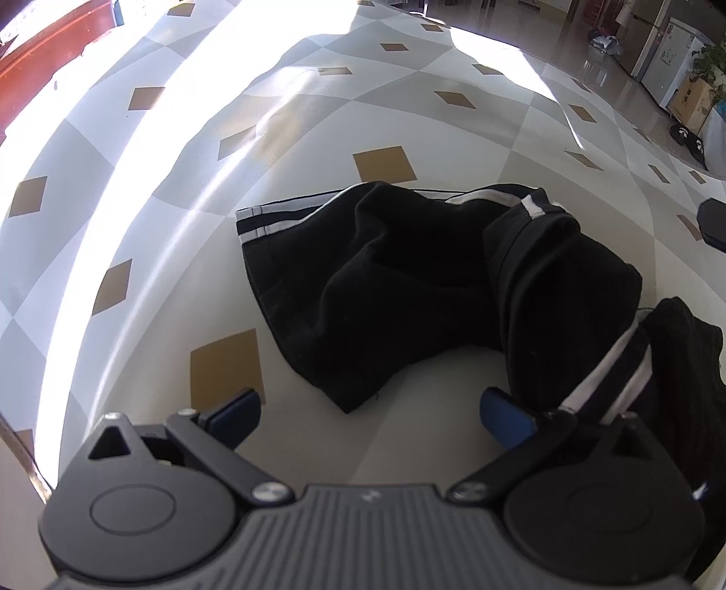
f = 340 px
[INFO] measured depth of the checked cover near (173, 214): 0.252 m
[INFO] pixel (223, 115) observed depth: 0.319 m
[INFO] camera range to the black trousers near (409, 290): 0.157 m
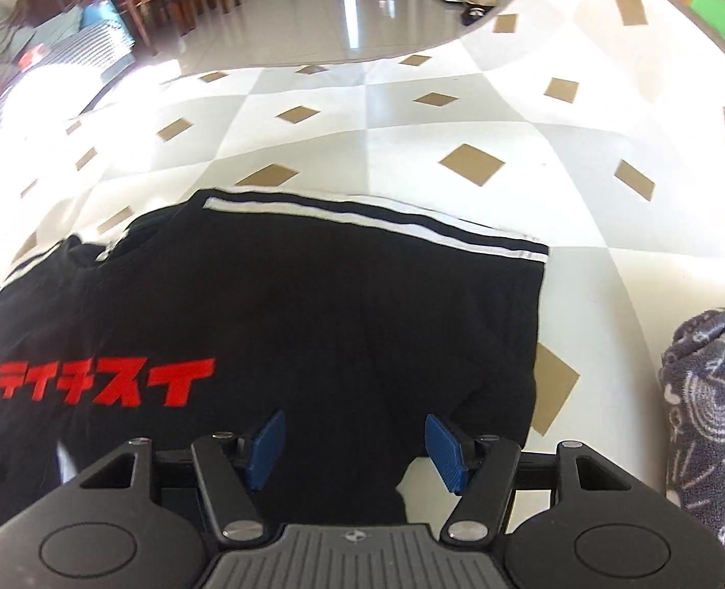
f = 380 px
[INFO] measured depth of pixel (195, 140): 0.415 m
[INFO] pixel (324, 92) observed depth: 0.484 m
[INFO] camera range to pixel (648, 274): 0.222 m
